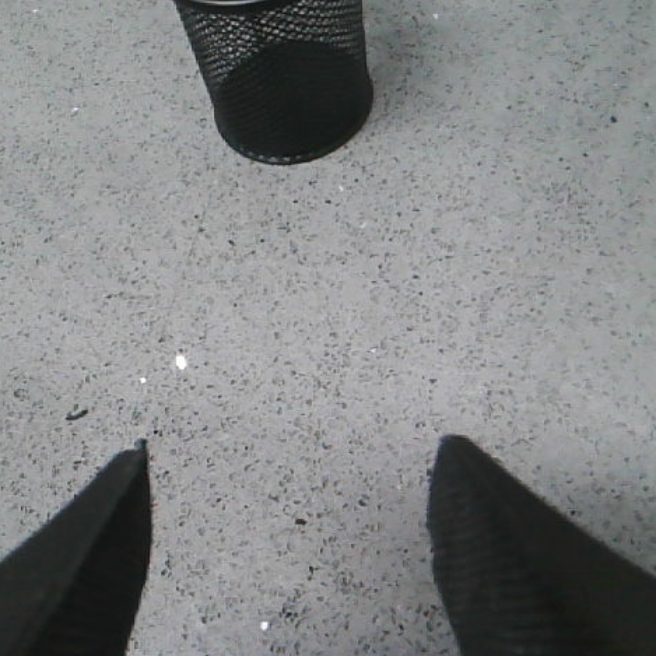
What move in the plane at right angles to the fingers makes the tool tip face the bucket at (280, 73) head-on? No need to be exact.
0cm left and 6cm up
Let me know the depth of the bucket at (280, 73). No need to be exact.
~30cm
